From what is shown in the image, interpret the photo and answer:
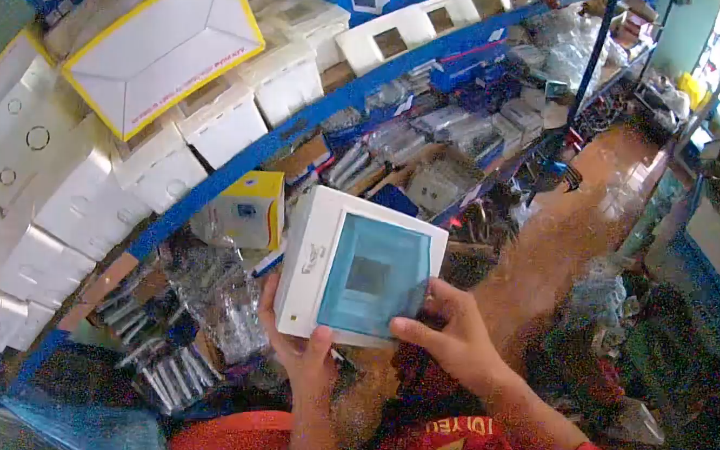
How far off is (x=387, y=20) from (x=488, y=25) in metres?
0.79

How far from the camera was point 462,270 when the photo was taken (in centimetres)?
141.8

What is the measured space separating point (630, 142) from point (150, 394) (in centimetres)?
271.5

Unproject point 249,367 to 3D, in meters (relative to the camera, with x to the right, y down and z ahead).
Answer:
(-0.257, 0.326, 0.690)

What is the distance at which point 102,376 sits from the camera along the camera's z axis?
0.57 metres

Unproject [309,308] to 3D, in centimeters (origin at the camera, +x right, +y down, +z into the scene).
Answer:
(-4.7, 7.6, 29.7)

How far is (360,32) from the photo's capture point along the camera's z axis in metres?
0.33

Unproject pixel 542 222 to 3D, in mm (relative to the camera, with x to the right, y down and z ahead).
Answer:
(922, -32, 1504)

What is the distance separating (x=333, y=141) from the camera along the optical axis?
2.676 ft

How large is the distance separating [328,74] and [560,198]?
1589 mm

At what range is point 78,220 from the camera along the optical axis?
0.828 feet

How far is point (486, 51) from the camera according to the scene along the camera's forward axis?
0.90 metres

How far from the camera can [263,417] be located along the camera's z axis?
64.4 cm

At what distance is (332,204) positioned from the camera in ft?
1.00

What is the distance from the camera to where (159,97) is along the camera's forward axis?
0.746 feet
